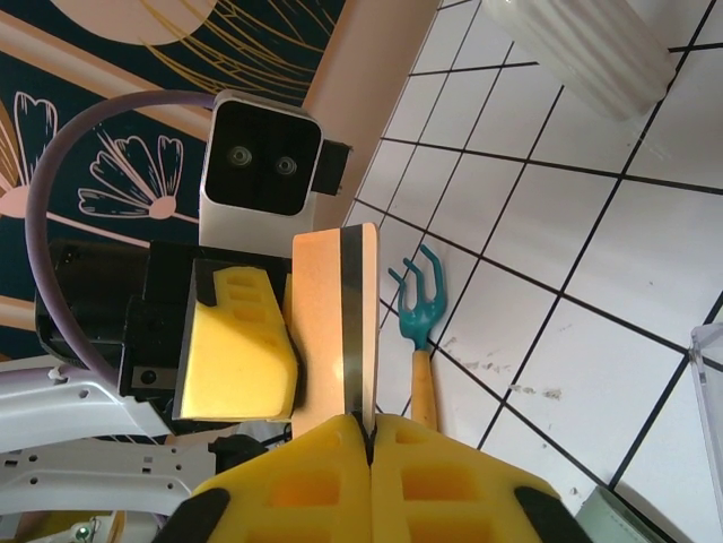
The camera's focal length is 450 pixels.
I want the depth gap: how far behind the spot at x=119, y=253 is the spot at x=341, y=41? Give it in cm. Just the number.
43.5

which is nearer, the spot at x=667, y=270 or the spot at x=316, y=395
spot at x=316, y=395

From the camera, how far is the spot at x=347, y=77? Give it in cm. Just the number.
69.6

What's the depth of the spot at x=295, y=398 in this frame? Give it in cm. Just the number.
12.2

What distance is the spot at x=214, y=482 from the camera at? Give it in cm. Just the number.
6.6

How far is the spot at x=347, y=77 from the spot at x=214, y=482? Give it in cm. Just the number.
71.6

